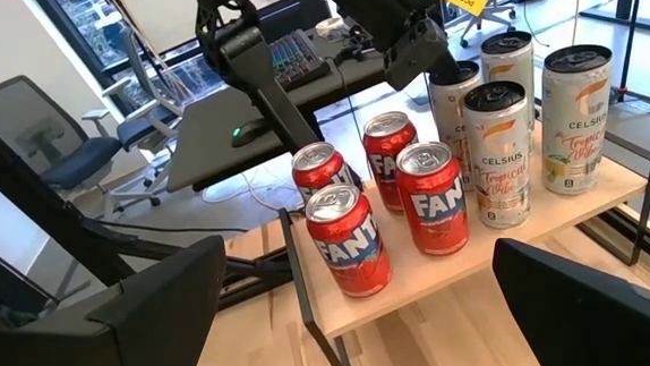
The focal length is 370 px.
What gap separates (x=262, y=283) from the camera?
663 millimetres

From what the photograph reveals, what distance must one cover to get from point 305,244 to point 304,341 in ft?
0.544

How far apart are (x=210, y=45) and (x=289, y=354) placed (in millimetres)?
453

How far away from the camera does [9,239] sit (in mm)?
2664

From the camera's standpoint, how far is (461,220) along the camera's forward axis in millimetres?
380

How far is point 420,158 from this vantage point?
36.1cm

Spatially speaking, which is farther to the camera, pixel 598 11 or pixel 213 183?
pixel 598 11

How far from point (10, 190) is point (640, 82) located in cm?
282.1

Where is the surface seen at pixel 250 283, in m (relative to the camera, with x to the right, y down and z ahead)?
(-0.135, 0.184, 0.670)

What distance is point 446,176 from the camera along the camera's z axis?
1.128 ft

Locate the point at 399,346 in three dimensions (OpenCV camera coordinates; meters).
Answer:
(0.103, 0.225, 0.499)

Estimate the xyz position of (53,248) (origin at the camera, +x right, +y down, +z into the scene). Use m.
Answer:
(-2.123, 0.515, 2.885)

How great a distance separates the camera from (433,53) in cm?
29.0

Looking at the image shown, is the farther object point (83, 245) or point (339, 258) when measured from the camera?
point (83, 245)

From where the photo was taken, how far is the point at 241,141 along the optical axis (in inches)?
40.15

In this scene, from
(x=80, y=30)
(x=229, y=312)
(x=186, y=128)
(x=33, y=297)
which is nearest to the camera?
(x=229, y=312)

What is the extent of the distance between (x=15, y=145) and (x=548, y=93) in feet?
10.924

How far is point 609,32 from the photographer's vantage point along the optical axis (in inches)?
103.49

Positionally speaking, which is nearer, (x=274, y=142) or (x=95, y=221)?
(x=95, y=221)

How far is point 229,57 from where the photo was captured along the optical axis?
0.495 m

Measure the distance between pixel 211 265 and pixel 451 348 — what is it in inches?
18.46

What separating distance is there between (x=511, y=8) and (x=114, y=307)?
3.960 meters

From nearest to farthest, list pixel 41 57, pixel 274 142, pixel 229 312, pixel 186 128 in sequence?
pixel 229 312 < pixel 274 142 < pixel 186 128 < pixel 41 57
